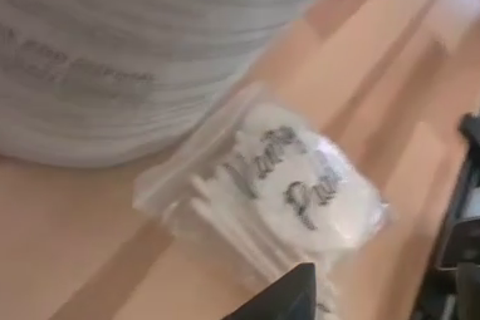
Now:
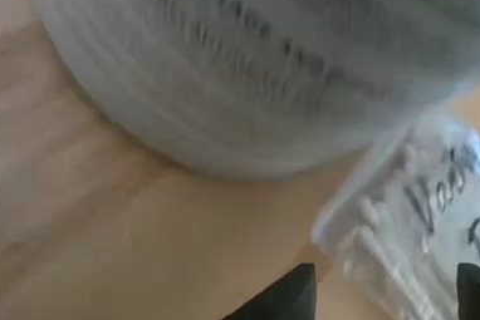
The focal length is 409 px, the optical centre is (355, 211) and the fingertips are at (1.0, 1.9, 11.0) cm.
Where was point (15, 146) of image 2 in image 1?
out of view
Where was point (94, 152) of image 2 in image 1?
out of view
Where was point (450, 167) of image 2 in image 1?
[268, 144]
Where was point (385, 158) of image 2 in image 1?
[212, 142]
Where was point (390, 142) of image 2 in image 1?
[218, 129]
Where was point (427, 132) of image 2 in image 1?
[255, 120]
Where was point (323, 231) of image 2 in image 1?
[148, 201]
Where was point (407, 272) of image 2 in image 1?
[237, 230]
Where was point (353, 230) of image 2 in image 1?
[181, 200]
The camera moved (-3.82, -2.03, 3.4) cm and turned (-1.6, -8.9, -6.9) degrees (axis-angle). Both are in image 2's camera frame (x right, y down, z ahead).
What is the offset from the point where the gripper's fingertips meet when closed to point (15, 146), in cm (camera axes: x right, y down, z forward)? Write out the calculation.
Same point in image 1: out of view, so can't triangulate
Depth by eye: about 9.2 cm
Right of the camera = (x - centre x) * depth / focal length = (15 - 355) * 9.2 / 409 = -7.6 cm
Down from the camera = (y - centre y) * depth / focal length = (146 - 211) * 9.2 / 409 = -1.5 cm
From the fingertips = (right, down, depth) - fingertips = (-7.6, -1.5, 9.2) - (1.0, 1.9, 11.0) = (-8.6, -3.4, -1.8) cm
Would the fingertips close on that exact spot? no
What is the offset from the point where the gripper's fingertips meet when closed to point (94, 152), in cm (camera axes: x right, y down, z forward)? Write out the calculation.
Same point in image 1: out of view, so can't triangulate
Depth by eye: about 10.1 cm
Right of the camera = (x - centre x) * depth / focal length = (94 - 355) * 10.1 / 409 = -6.4 cm
Down from the camera = (y - centre y) * depth / focal length = (152 - 211) * 10.1 / 409 = -1.5 cm
From the fingertips = (right, down, depth) - fingertips = (-6.4, -1.5, 10.1) - (1.0, 1.9, 11.0) = (-7.4, -3.4, -0.9) cm
Would the fingertips close on that exact spot? no
